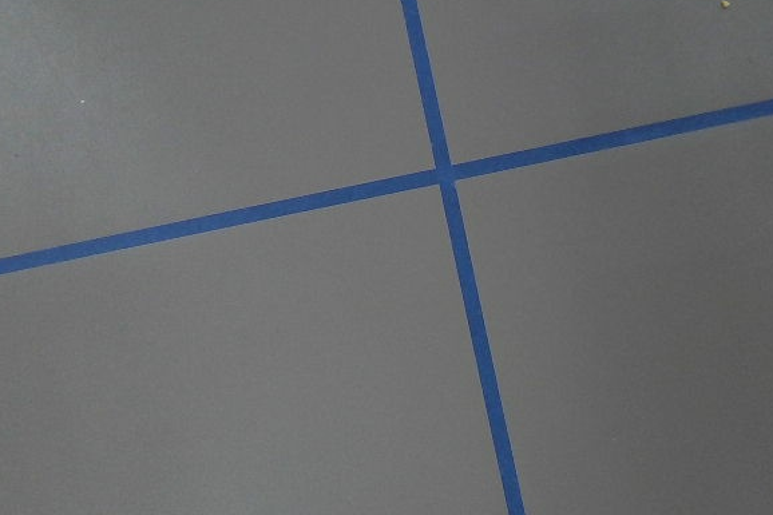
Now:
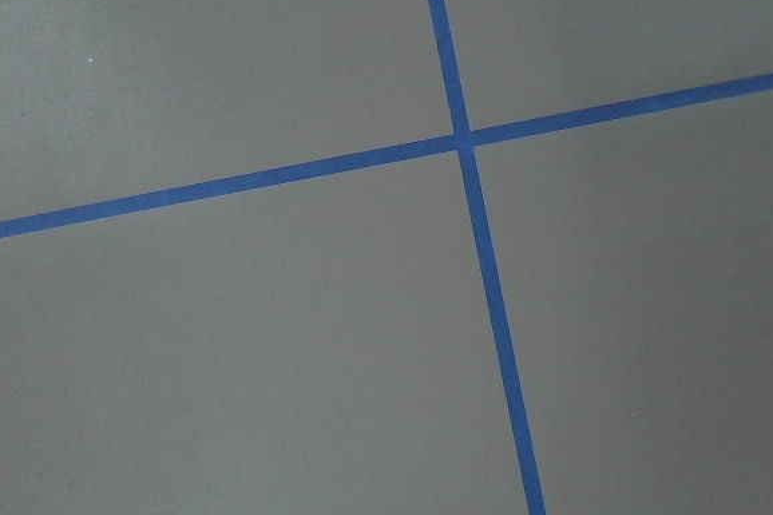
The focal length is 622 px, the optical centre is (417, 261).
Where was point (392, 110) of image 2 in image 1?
[376, 146]
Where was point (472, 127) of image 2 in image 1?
[453, 162]
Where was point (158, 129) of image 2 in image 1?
[149, 167]
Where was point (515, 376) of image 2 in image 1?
[499, 403]
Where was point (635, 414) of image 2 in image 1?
[616, 438]
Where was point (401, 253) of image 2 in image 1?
[387, 285]
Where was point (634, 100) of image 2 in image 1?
[610, 134]
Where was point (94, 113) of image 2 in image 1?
[87, 152]
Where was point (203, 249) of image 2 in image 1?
[194, 283]
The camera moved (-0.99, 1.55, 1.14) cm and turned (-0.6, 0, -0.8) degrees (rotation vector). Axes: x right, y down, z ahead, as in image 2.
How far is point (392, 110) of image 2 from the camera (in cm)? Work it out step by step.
Same point in image 1: (376, 146)
Lens distortion: small
Corrected for the turn = (376, 146) rotated by (0.6, 0, 0.8) degrees = (378, 139)
Parallax in y = 139 − 110 = 29 px
Pixels from centre = 139 − 261 = -122 px
Depth = (focal length × move down − pixels from centre × move ahead) ÷ parallax = (622 × 1.55 − (-122) × 1.14) ÷ 29 = (964.1 − (-139.08)) ÷ 29 = 1103.18 ÷ 29 = 38.0 cm
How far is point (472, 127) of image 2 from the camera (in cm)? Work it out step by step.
Same point in image 1: (453, 162)
Lens distortion: small
Corrected for the turn = (453, 162) rotated by (0.6, 0, 0.8) degrees = (454, 156)
Parallax in y = 156 − 127 = 29 px
Pixels from centre = 156 − 261 = -105 px
Depth = (focal length × move down − pixels from centre × move ahead) ÷ parallax = (622 × 1.55 − (-105) × 1.14) ÷ 29 = (964.1 − (-119.7)) ÷ 29 = 1083.8 ÷ 29 = 37.4 cm
